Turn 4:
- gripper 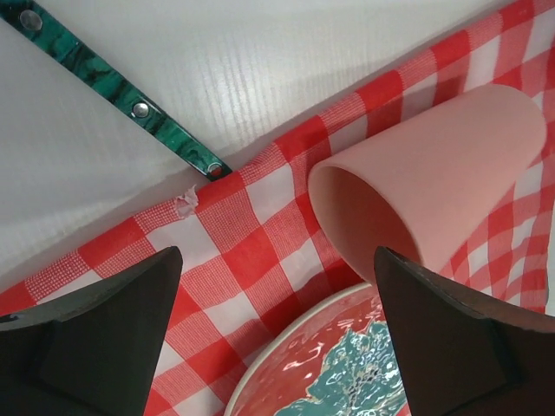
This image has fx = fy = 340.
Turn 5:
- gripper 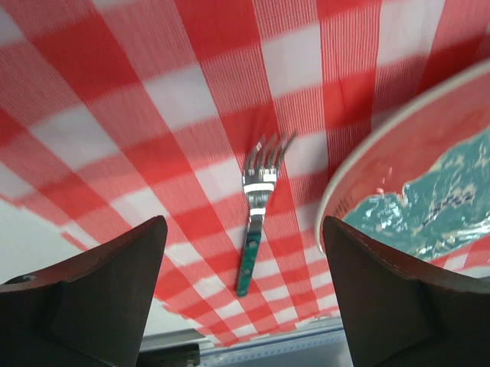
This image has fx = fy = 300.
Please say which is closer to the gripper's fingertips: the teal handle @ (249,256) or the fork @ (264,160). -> fork
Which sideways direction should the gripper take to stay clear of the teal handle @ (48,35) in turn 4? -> right
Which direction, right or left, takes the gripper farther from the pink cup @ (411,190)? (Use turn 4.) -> left
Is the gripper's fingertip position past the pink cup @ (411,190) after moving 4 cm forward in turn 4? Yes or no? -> yes
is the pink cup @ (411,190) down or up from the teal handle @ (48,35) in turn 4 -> down
